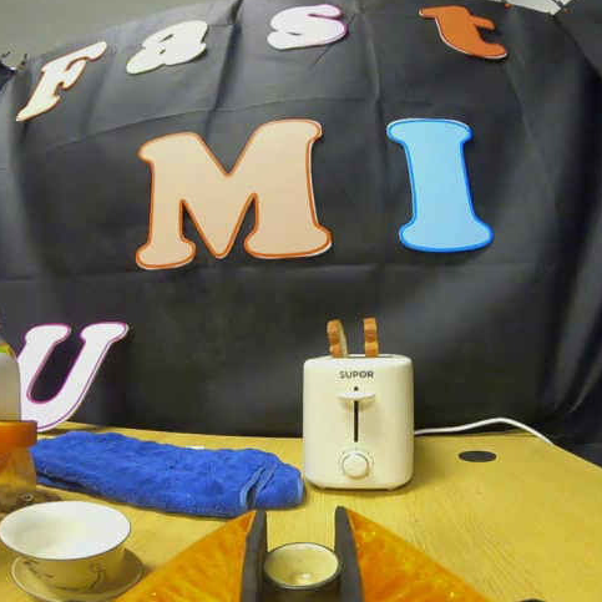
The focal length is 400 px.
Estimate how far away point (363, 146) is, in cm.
66.2
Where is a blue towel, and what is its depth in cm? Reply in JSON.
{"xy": [147, 474], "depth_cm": 40.6}
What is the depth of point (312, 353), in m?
0.725
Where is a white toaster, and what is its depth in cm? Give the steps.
Position in the image: (358, 424)
Edges: (303, 421), (413, 421)
Size in pixels = 413 - 303 = 110 px
Real size ≈ 12.5 cm
Depth = focal length × real size / size in pixels = 400 × 12.5 / 110 = 45.5 cm
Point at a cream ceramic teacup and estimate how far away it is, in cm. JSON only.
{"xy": [64, 536], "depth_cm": 20.9}
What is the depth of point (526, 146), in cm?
60.1
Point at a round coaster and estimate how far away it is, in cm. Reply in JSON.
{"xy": [31, 583], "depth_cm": 16.7}
